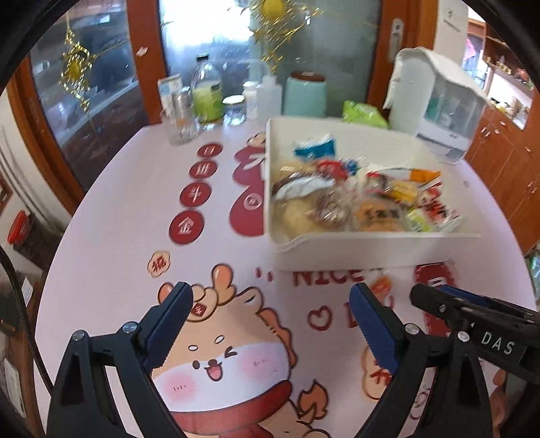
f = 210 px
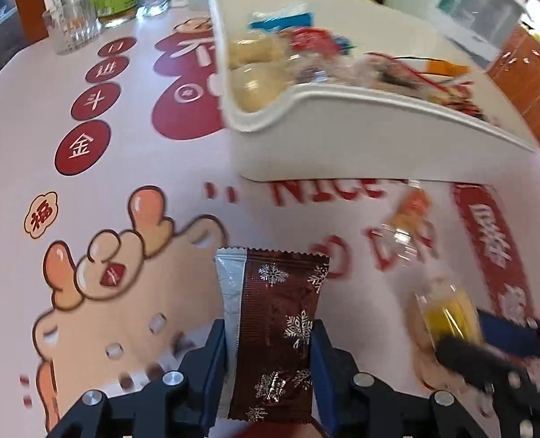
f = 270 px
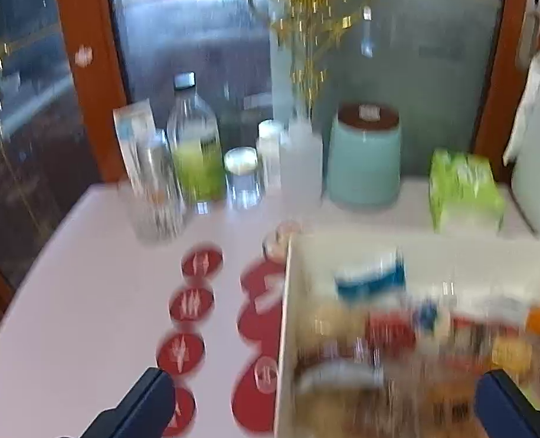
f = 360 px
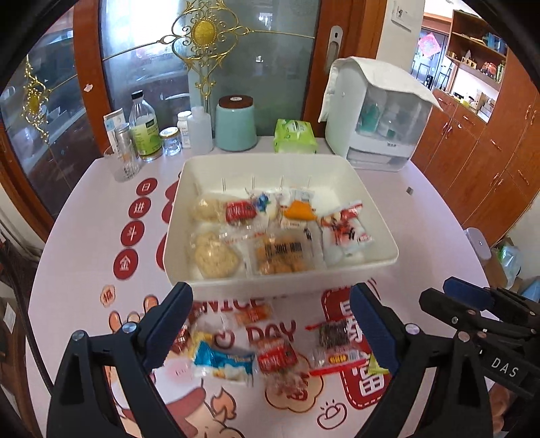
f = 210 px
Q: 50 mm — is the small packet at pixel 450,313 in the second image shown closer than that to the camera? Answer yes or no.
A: No
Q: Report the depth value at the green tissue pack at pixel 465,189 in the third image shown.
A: It's roughly 438 mm from the lens.
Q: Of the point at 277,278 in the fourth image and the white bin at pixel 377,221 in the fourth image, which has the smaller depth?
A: The point at 277,278 in the fourth image is nearer.
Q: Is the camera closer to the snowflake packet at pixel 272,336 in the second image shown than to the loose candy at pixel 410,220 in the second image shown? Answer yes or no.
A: Yes
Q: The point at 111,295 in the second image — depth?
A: 137 mm or so.
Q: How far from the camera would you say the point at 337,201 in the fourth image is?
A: About 422 mm from the camera.
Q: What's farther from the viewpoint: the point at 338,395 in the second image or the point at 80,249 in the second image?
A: Probably the point at 80,249 in the second image.
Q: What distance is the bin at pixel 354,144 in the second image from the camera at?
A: It's 160 mm away.
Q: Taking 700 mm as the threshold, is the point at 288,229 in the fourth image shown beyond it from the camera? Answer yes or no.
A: No
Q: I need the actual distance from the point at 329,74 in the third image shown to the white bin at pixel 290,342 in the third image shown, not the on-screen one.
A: It's about 414 mm.
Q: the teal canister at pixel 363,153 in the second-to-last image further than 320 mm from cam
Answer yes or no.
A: Yes
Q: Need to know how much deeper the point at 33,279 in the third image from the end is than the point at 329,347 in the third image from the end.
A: 36 mm, approximately.
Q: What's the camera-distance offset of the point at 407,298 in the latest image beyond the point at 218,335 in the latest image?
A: The point at 407,298 in the latest image is farther by 46 mm.
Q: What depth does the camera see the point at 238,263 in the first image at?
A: It's roughly 252 mm from the lens.
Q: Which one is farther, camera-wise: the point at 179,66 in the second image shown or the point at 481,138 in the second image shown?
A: The point at 179,66 in the second image shown, by depth.
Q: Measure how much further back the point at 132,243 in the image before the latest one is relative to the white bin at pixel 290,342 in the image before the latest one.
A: Roughly 226 mm.
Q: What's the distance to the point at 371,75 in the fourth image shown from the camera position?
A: 299 mm from the camera.
